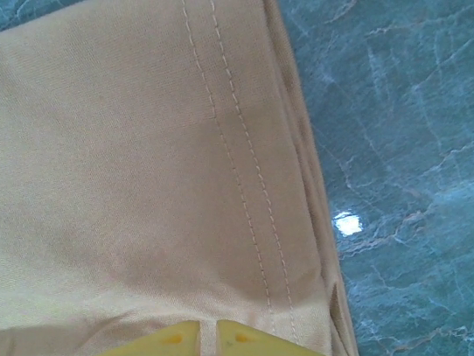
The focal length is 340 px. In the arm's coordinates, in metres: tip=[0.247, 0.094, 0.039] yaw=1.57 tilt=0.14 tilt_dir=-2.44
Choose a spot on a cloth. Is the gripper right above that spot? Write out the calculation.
Cloth: pixel (125, 187)
Where the gripper would land: (214, 288)
Offset right in the image ≈ -0.029 m
Offset up in the image ≈ 0.034 m
Image right, in the arm's axes = (cos(yaw), sin(yaw)) = (cos(1.57), sin(1.57)) = (0.001, 1.000)
Image up, in the arm's axes = (-sin(yaw), cos(yaw)) = (-1.000, 0.001)
Move = offset right × image right + offset up × image up = -0.029 × (0.001, 1.000) + 0.034 × (-1.000, 0.001) = (-0.034, -0.029) m
Goal = tip + move = (0.247, 0.094) + (-0.034, -0.029) = (0.213, 0.065) m
Distance to move = √((-0.034)² + (-0.029)²) = 0.045 m
Lined up (within 0.02 m)? 0.045 ≥ 0.02, so no
